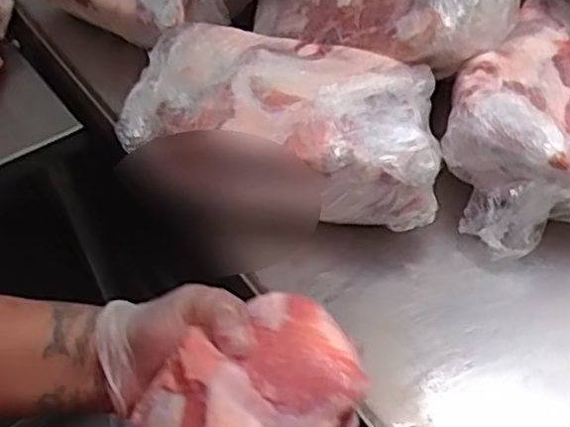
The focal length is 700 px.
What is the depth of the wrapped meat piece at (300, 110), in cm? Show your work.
Edges: (130, 91), (440, 168)
True span ≈ 34.0 cm
Span in pixels = √((440 - 130)² + (168 - 91)²) = 319 px
Depth = focal length · true span / span in pixels = 700 · 34.0 / 319 = 74.6 cm
